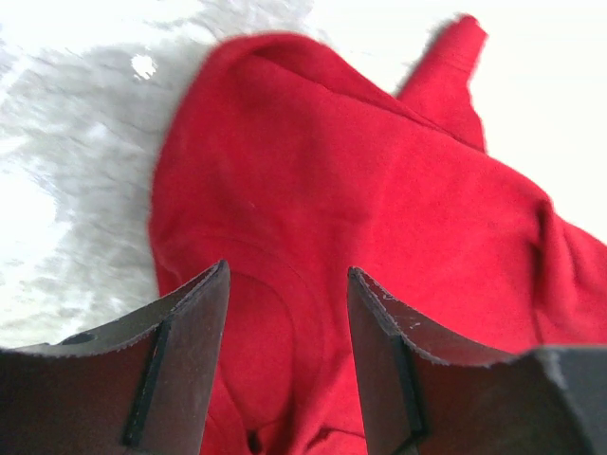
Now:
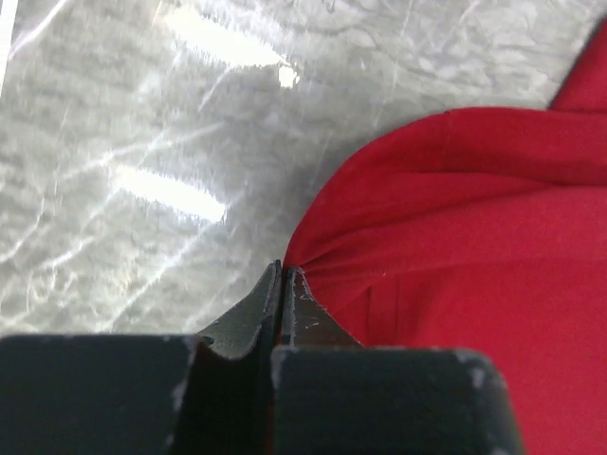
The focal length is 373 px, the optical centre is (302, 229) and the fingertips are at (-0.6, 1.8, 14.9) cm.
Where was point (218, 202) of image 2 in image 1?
[35, 240]
